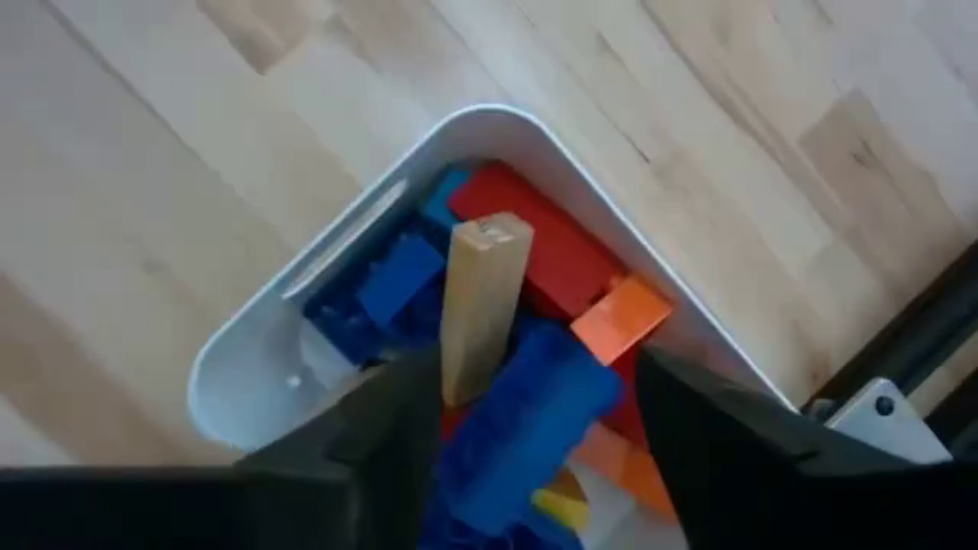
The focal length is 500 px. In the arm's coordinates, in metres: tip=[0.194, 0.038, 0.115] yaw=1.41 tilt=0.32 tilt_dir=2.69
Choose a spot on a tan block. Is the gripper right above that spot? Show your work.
Tan block: at (486, 298)
Where the gripper would land: (513, 325)
Offset right in the image ≈ -0.009 m
Offset up in the image ≈ 0.010 m
Image right, in the arm's axes = (cos(yaw), sin(yaw)) = (cos(1.41), sin(1.41)) = (0.160, 0.987)
Image up, in the arm's axes = (-sin(yaw), cos(yaw)) = (-0.987, 0.160)
Move = offset right × image right + offset up × image up = -0.009 × (0.160, 0.987) + 0.010 × (-0.987, 0.160) = (-0.011, -0.007) m
Goal = tip + move = (0.194, 0.038) + (-0.011, -0.007) = (0.183, 0.031) m
Distance to move = √((-0.011)² + (-0.007)²) = 0.013 m
Lined up (within 0.02 m)? 0.013 < 0.02, so yes
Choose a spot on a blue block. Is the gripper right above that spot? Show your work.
Blue block: at (527, 413)
Where the gripper would land: (513, 325)
Offset right in the image ≈ 0.004 m
Offset up in the image ≈ -0.027 m
Image right, in the arm's axes = (cos(yaw), sin(yaw)) = (cos(1.41), sin(1.41)) = (0.160, 0.987)
Image up, in the arm's axes = (-sin(yaw), cos(yaw)) = (-0.987, 0.160)
Move = offset right × image right + offset up × image up = 0.004 × (0.160, 0.987) + (-0.027) × (-0.987, 0.160) = (0.027, 0.000) m
Goal = tip + move = (0.194, 0.038) + (0.027, 0.000) = (0.221, 0.038) m
Distance to move = √(0.027² + 0.000²) = 0.027 m
Lined up (within 0.02 m)? 0.027 ≥ 0.02, so no
